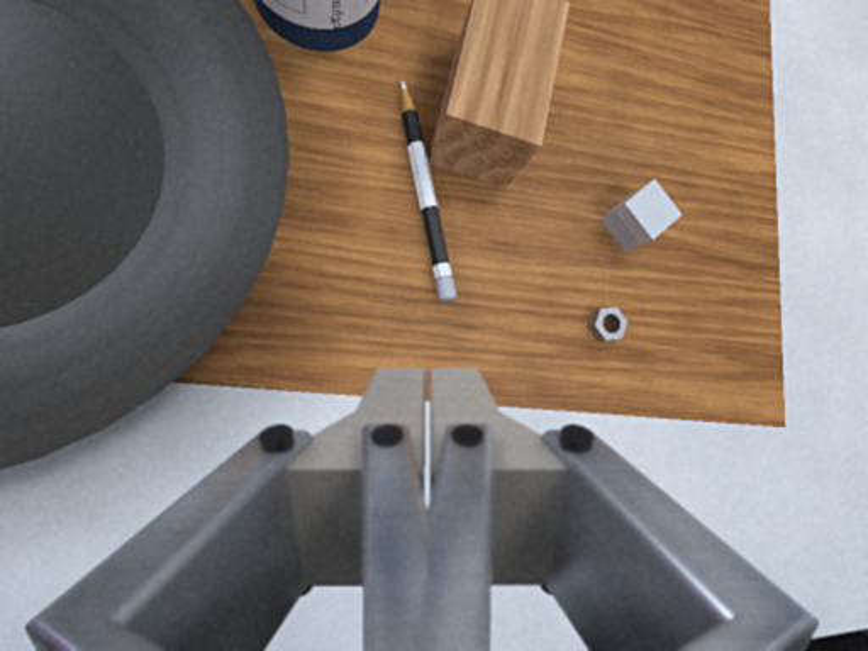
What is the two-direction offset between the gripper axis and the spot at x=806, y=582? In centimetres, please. right by 20.3cm; down by 17.0cm
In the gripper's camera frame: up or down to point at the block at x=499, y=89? up
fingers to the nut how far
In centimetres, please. 17.2cm
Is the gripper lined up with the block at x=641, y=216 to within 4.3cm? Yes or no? no
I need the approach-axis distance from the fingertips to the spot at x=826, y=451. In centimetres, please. 12.5cm
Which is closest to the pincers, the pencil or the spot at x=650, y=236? the pencil
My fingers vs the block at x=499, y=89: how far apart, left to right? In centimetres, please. right by 3.1cm
